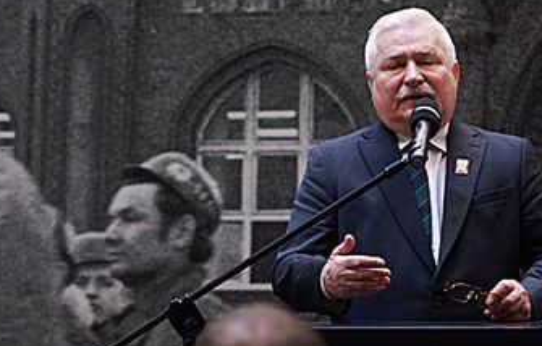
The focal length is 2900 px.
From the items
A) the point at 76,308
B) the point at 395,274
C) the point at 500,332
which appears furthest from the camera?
the point at 76,308

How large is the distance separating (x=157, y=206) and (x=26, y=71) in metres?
1.22

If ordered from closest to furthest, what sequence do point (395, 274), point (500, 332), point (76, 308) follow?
point (500, 332), point (395, 274), point (76, 308)

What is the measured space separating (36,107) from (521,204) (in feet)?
26.9

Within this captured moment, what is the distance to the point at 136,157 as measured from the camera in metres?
16.9

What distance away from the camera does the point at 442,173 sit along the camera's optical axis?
9194mm

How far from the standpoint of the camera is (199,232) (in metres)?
16.6

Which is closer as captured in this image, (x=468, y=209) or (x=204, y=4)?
(x=468, y=209)

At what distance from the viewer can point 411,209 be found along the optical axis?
29.6 feet

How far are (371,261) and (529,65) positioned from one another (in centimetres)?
859

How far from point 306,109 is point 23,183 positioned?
5.57 ft

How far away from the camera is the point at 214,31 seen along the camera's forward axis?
17.1m

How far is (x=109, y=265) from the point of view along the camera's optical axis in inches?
653

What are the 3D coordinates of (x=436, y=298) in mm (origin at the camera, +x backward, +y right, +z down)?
(-8787, 501, 381)

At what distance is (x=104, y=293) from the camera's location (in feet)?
54.2

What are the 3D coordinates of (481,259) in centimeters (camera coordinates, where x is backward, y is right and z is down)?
(-895, 65, 27)

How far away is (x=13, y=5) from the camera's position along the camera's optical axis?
17.2m

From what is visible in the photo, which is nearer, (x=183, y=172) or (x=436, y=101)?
(x=436, y=101)

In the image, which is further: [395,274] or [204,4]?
[204,4]

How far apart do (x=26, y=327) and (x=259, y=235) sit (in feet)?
4.69

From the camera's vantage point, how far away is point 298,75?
55.5 ft

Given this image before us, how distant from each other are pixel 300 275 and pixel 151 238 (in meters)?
7.89

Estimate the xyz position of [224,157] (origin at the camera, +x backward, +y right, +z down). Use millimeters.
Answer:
(-16814, -272, -89)
